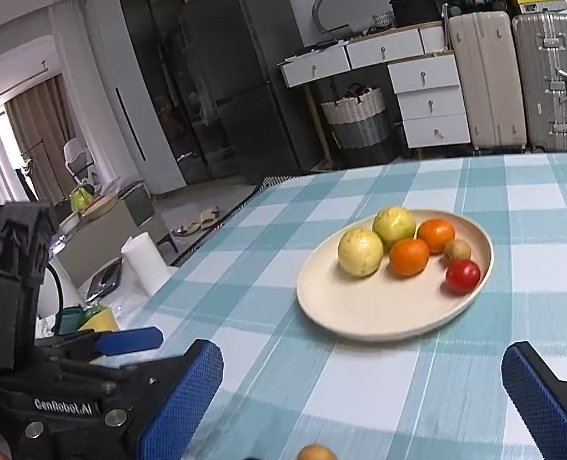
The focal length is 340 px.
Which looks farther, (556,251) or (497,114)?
(497,114)

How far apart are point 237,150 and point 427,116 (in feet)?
4.203

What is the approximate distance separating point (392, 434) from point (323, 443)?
0.164ft

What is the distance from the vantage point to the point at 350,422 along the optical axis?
0.694 ft

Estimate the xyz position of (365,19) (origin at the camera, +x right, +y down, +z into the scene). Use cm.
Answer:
(40.8, -125.3, 169.9)

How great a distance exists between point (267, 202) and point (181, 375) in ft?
1.899

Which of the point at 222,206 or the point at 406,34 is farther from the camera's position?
the point at 222,206

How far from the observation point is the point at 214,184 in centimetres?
281.7

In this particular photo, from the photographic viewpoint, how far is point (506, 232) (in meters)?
0.314

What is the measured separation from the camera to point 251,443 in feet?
0.743

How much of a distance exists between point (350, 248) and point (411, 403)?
0.162 metres

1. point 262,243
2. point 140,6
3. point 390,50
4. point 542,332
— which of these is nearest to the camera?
point 542,332

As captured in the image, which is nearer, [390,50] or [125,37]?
[390,50]

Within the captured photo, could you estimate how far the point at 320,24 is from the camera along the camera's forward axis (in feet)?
6.280

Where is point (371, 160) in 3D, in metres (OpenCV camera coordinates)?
(0.477, -0.390, 1.826)

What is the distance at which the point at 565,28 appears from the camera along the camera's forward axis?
0.877 metres

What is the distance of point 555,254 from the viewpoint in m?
0.253

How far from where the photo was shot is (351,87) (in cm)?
198.6

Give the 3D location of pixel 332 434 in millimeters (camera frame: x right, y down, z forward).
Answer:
(28, 144, 209)

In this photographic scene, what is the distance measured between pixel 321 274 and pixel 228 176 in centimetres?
241.6

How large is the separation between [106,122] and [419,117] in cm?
288.6

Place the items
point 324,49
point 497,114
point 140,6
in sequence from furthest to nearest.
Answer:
point 140,6
point 324,49
point 497,114

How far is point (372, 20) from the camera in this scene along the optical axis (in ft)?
5.444
